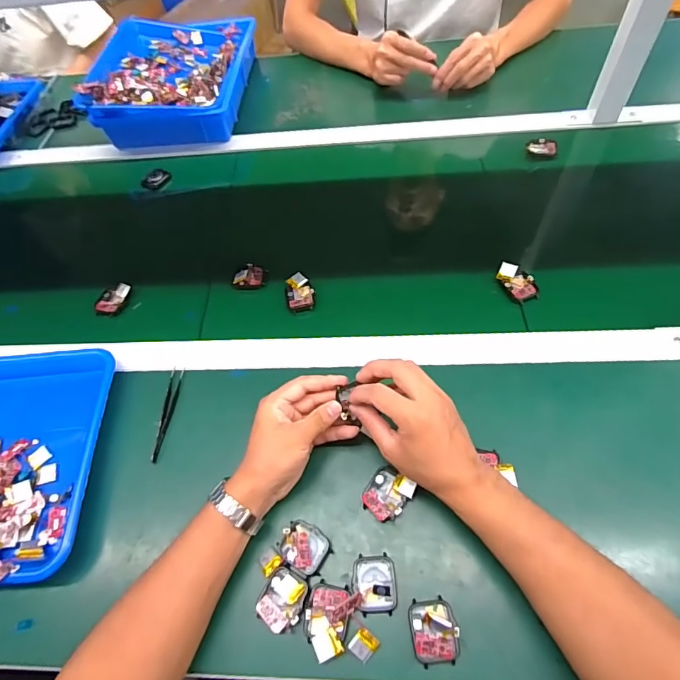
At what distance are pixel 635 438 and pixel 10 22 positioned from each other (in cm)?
136.6

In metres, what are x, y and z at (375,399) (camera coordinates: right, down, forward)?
(0.031, 0.052, 0.375)

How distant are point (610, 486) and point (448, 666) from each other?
227 millimetres

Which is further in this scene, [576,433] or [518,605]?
[576,433]

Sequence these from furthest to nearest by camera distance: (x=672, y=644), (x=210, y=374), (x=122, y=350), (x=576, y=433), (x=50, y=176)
(x=50, y=176) → (x=122, y=350) → (x=210, y=374) → (x=576, y=433) → (x=672, y=644)

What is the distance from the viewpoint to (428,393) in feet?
1.231

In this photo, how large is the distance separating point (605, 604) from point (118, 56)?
1068 millimetres

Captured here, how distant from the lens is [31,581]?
40.0 centimetres

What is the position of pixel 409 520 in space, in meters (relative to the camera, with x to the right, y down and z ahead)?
(0.067, 0.174, 0.420)

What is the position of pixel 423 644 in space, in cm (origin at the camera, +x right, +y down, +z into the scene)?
(6.9, 25.0, 35.7)

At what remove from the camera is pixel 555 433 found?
462mm

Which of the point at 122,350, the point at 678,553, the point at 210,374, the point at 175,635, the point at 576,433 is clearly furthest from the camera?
the point at 122,350

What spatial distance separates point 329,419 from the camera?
42.3cm

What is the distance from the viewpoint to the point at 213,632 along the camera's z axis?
0.378 m

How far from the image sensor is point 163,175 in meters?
0.727

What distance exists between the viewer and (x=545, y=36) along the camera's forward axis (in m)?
0.844

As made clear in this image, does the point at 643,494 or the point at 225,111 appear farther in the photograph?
the point at 225,111

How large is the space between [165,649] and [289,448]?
0.180 metres

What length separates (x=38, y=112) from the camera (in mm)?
869

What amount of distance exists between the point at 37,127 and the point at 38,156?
3.48 inches

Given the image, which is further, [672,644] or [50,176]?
[50,176]

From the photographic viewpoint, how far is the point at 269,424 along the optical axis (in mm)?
410

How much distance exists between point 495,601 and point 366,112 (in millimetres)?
799
